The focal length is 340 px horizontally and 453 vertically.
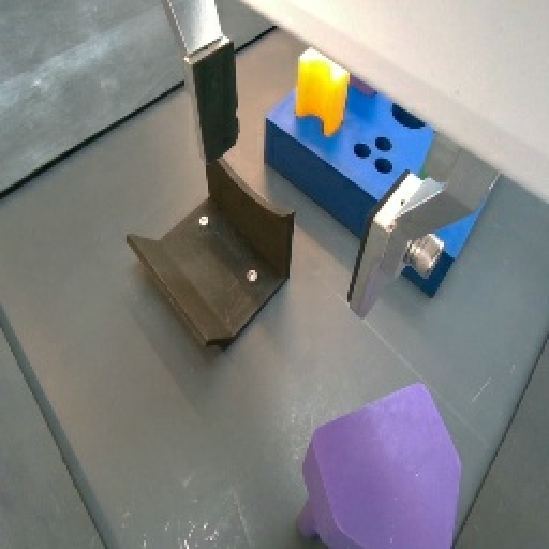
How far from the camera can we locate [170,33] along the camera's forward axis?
474 millimetres

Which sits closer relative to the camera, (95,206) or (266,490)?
(266,490)

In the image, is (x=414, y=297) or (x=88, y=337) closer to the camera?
(x=88, y=337)

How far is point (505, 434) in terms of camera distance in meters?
0.28

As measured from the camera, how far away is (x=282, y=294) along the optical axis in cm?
33.5

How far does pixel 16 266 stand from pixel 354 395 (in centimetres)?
35.2

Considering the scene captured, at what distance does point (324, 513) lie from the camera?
5.00 inches

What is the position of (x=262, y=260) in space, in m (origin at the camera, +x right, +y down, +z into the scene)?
(-0.006, -0.011, 0.345)

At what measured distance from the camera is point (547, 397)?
0.27m

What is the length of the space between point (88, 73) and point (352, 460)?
46.6cm

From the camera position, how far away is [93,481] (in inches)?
10.16

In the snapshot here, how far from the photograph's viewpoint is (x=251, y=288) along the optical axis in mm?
330

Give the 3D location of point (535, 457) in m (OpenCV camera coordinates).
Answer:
(0.198, 0.102, 0.246)

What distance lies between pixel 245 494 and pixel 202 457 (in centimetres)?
4.0

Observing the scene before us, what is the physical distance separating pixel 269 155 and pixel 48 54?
0.933 ft

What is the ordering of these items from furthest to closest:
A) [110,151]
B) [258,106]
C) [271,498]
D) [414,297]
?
[258,106]
[110,151]
[414,297]
[271,498]

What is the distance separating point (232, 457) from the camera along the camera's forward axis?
0.27m

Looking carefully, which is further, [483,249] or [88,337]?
[483,249]

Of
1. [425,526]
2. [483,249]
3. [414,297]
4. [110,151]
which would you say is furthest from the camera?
[110,151]

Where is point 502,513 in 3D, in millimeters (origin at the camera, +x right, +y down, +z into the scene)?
(165, 126, 233)

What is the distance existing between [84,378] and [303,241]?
9.19 inches

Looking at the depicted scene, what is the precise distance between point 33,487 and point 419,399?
0.834 feet

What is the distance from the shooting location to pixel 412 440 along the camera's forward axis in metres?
0.13
